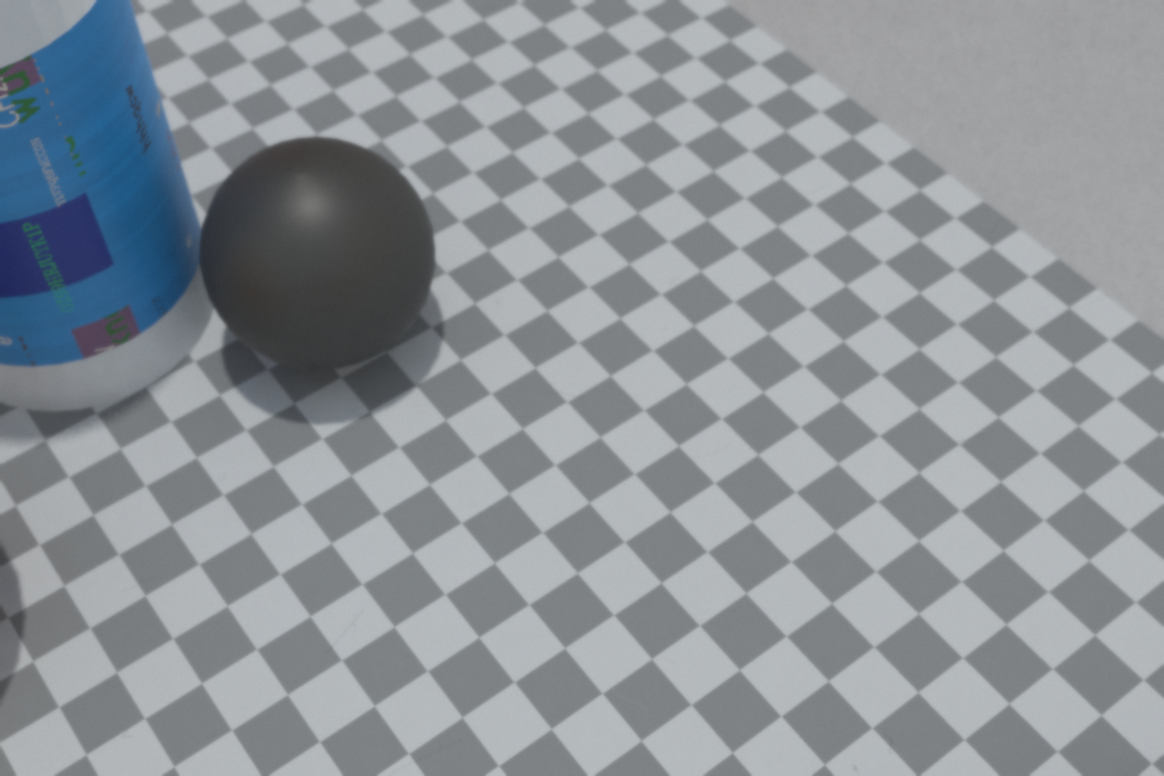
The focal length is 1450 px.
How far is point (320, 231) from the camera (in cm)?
27.4
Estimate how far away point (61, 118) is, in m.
0.251
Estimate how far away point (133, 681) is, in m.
0.265
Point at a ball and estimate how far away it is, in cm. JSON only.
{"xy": [317, 253], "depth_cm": 27.3}
